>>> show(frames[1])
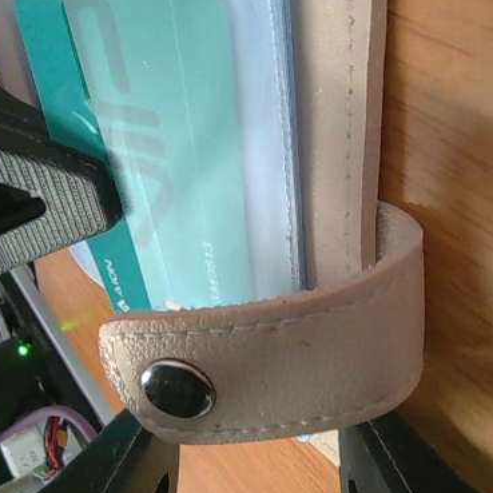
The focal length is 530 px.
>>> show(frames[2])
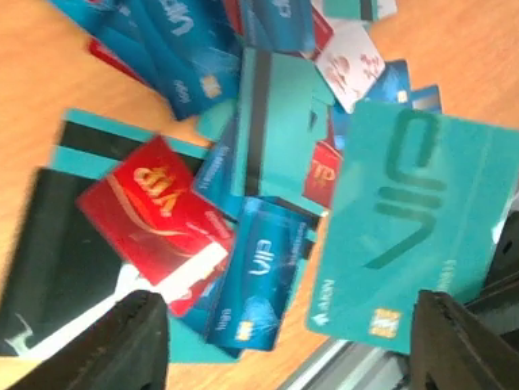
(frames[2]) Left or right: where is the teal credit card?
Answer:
Right
